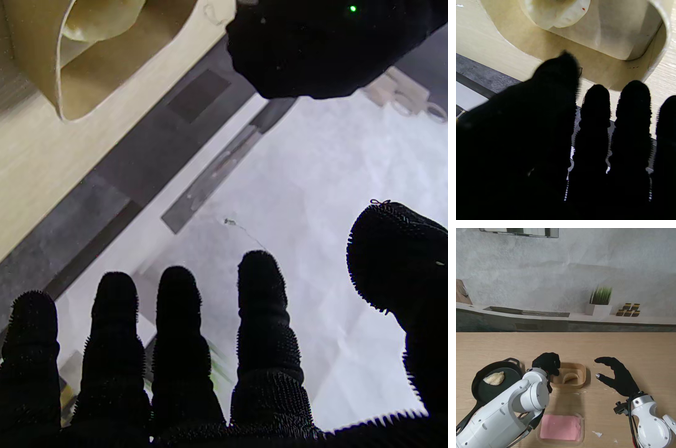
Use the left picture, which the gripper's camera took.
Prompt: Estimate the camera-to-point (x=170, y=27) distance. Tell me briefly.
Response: Somewhere near 28.5 centimetres.

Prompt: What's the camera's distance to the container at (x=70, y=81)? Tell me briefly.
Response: It's 24.9 centimetres away.

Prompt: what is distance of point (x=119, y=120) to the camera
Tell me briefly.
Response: It's about 44.3 centimetres away.

